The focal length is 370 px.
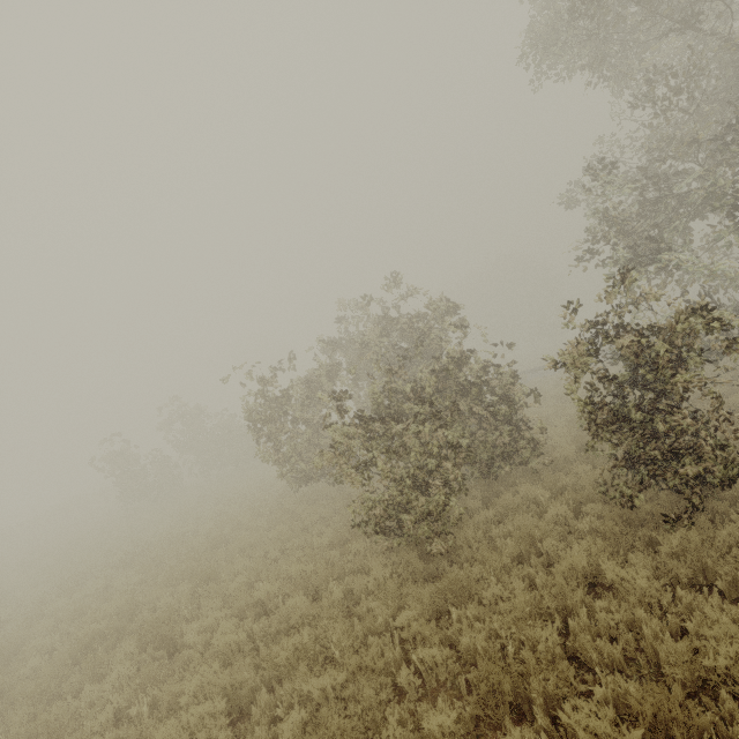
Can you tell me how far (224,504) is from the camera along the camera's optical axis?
1933 centimetres

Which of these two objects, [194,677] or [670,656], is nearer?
[670,656]

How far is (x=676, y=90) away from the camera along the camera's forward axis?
31.6 feet

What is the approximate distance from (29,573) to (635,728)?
76.3 ft

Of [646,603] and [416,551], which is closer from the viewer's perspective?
[646,603]

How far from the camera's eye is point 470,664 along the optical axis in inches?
204

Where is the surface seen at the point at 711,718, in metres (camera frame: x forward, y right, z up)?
(3.55, 3.29, -3.35)

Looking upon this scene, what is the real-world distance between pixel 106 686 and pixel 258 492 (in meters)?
11.6

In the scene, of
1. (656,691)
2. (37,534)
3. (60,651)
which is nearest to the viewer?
(656,691)

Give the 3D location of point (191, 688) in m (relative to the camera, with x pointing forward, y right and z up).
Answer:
(5.56, -2.68, -4.80)

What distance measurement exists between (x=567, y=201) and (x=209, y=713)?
58.8ft

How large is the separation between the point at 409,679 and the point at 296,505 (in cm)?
1037

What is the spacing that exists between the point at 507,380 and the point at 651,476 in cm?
423

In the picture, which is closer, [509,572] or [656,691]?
[656,691]

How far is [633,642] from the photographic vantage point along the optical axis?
4.67 metres

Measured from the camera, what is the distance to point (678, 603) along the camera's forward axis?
4.75 metres

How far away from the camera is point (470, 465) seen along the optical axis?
975 centimetres

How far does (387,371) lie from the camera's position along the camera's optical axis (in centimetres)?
921

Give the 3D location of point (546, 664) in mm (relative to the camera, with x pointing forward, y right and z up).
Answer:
(4555, 2185, -3637)

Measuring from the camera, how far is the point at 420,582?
7.25m

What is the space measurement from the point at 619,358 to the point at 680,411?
1167 mm

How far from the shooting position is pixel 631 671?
14.4 ft

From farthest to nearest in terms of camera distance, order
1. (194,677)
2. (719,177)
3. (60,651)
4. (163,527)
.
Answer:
(163,527) → (719,177) → (60,651) → (194,677)
